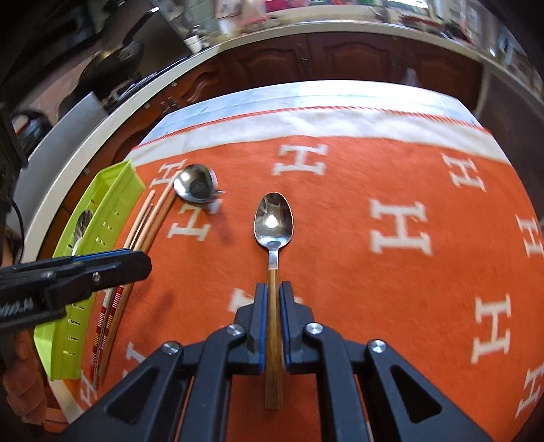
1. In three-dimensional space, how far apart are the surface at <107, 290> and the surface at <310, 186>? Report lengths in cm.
23.4
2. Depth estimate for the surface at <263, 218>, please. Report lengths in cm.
15.6
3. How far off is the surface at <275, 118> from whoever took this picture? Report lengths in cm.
23.9
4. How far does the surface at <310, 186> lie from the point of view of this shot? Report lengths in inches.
6.6
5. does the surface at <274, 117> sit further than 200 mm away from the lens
yes
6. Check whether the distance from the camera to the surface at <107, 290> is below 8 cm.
no
